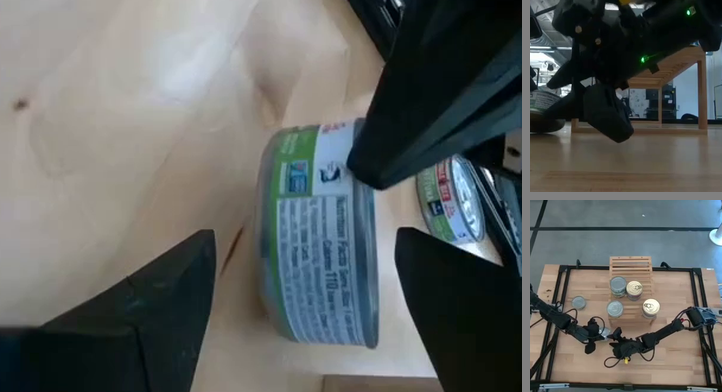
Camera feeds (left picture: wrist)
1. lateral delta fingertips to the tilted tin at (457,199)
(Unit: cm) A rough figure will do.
right 16
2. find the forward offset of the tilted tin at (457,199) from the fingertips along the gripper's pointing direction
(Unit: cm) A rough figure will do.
21
